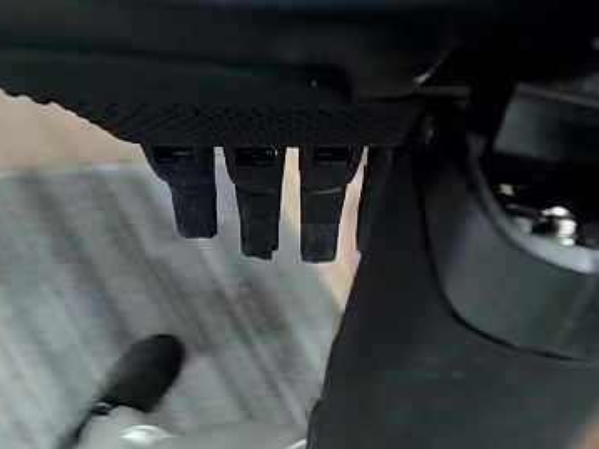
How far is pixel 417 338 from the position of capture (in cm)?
6.4

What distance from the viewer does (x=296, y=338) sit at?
26.98 inches

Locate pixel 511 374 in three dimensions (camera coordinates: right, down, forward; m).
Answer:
(0.025, 0.018, 0.060)

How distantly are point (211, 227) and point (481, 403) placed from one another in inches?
4.69

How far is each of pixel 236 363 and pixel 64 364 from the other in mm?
199

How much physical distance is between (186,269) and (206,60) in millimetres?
607

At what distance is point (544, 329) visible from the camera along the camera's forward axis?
0.185ft

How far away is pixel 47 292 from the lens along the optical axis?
57.3 centimetres

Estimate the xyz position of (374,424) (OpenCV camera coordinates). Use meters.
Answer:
(0.011, 0.029, 0.074)

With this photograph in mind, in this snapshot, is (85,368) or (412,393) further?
(85,368)

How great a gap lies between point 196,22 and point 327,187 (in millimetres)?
86

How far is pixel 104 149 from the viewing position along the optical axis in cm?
61.2

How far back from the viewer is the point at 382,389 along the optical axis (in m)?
0.07

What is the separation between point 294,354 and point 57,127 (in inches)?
15.78

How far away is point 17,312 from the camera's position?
0.56 meters

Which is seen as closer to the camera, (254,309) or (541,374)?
(541,374)

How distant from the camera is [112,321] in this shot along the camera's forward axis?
595 millimetres

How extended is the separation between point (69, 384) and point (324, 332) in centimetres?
32.4

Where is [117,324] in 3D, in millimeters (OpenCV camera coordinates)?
(-215, 118, 597)

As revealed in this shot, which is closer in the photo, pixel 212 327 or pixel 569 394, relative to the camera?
pixel 569 394

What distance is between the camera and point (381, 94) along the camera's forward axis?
2.40 inches
